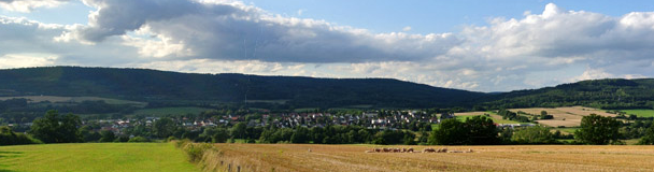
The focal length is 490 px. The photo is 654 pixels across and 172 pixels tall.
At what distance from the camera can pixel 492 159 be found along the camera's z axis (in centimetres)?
3703

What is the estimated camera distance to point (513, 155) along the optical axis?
4434 centimetres

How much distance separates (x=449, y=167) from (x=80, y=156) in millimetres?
32876

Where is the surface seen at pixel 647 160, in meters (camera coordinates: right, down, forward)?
(21.88, 5.14, 33.84)

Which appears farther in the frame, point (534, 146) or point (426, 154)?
point (534, 146)

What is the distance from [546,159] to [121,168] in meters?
30.6

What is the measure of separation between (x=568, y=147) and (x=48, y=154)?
187 ft

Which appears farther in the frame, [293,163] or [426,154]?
[426,154]

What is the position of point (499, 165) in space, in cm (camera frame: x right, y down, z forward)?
(1090, 502, 3099)

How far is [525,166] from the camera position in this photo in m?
30.1

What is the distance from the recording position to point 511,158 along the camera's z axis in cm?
3897

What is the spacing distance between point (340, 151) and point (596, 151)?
2631 centimetres

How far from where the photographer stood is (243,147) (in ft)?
196

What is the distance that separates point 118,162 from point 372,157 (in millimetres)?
20214

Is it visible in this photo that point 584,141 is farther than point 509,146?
Yes

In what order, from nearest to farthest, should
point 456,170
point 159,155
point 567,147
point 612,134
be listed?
point 456,170, point 159,155, point 567,147, point 612,134

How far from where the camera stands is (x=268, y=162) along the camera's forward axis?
100ft

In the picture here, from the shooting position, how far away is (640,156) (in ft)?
130

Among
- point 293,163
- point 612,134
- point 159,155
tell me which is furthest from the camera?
point 612,134

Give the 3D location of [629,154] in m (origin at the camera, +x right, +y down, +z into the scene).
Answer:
(27.17, 6.17, 44.40)

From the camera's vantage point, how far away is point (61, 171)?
2767cm

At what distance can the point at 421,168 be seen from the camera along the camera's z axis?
28.3 metres

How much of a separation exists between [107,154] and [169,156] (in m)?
8.14
